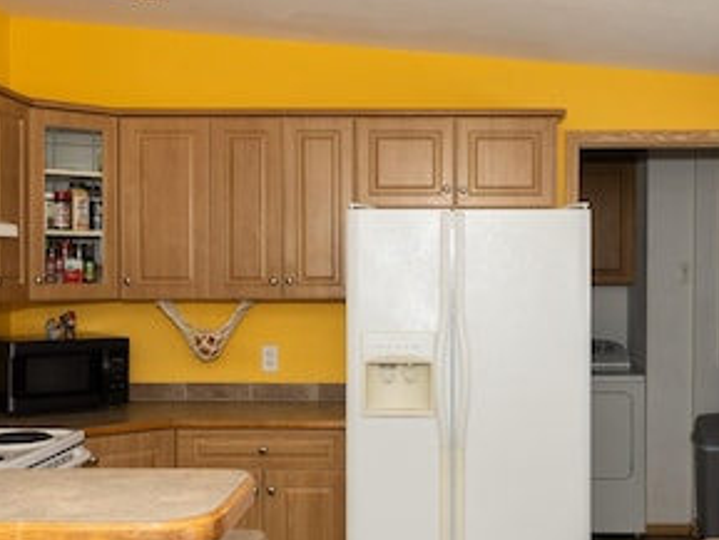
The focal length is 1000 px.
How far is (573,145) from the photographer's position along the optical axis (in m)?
4.39

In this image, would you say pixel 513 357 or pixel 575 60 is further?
pixel 575 60

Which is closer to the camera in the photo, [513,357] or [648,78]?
[513,357]

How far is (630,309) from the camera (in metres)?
5.87

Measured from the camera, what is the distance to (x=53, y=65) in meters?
4.47

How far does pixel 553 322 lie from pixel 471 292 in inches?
12.6

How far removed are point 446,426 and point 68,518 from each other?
222cm

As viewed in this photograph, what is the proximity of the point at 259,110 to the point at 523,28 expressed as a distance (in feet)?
3.67

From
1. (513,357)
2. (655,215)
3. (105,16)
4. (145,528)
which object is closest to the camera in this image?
(145,528)

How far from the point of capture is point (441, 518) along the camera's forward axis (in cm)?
365

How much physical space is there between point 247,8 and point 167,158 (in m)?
0.70

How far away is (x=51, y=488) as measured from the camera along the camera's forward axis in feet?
5.82

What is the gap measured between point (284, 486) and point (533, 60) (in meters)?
2.10

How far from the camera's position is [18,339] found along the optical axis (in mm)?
4124

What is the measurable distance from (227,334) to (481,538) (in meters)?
1.48

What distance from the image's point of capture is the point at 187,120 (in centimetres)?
419

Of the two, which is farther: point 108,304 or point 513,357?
point 108,304

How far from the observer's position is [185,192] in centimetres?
418

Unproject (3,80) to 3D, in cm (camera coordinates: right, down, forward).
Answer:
(-151, -81, 441)

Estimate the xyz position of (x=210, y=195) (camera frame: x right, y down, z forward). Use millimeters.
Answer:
(-608, -306, 4185)

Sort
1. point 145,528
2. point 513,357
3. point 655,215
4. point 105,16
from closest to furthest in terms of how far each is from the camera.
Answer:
1. point 145,528
2. point 513,357
3. point 105,16
4. point 655,215

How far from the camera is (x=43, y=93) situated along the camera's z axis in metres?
4.46

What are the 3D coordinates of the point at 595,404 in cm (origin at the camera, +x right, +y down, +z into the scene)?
(130, 74, 541)
